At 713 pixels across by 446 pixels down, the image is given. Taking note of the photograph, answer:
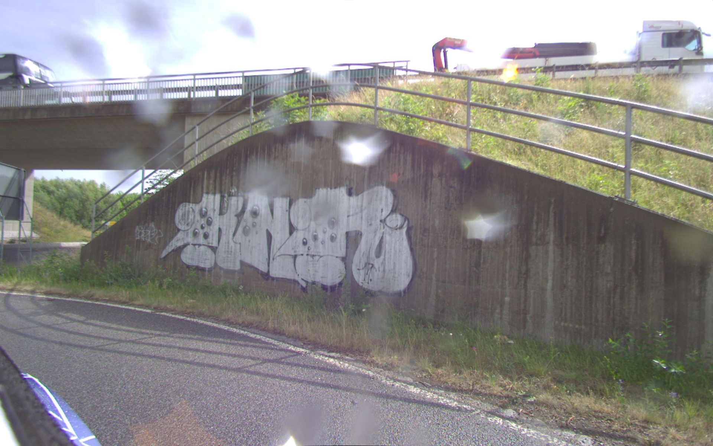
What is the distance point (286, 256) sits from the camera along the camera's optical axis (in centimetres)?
803

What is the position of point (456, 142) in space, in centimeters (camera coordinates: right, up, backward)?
(199, 145, -699)

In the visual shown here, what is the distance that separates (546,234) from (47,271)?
13190 millimetres

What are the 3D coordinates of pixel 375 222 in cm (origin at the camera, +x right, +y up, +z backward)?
(45, -2, -681)

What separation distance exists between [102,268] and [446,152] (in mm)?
9262

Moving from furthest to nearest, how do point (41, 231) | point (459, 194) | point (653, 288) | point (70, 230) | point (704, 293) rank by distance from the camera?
point (70, 230), point (41, 231), point (459, 194), point (653, 288), point (704, 293)

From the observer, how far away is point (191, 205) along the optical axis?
9.59 metres

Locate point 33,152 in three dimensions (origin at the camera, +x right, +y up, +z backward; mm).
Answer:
(-16642, 3516, -19445)

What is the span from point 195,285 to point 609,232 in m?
8.54

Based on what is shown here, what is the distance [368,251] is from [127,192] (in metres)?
7.99

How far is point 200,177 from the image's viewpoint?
31.2ft

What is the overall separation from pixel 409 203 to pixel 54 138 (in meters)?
19.2

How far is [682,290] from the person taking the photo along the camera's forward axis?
4002 mm

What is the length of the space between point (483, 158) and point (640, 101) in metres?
1.94

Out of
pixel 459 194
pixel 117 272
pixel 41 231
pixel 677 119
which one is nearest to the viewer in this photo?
pixel 459 194

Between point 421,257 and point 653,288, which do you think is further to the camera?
point 421,257

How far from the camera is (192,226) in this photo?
954cm

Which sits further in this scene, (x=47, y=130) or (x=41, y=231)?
(x=41, y=231)

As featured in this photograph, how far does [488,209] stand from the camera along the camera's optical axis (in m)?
5.53

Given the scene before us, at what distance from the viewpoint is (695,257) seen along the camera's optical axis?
3953 mm

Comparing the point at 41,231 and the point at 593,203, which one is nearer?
the point at 593,203

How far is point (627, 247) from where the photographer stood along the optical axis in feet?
14.4

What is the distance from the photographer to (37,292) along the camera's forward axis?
27.0 feet
